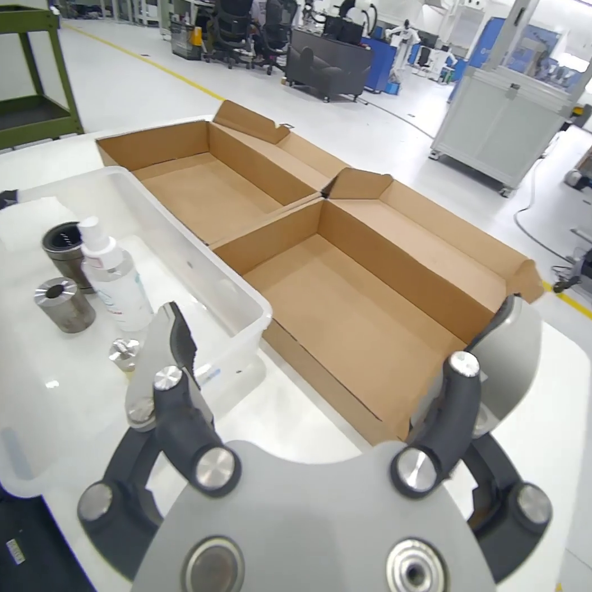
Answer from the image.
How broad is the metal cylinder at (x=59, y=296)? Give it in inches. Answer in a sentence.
A grasp on the metal cylinder at (x=59, y=296) requires a jaw opening of about 1.5 inches.
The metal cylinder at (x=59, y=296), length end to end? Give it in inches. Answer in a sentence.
Measured end to end, the metal cylinder at (x=59, y=296) is approximately 2.4 inches.
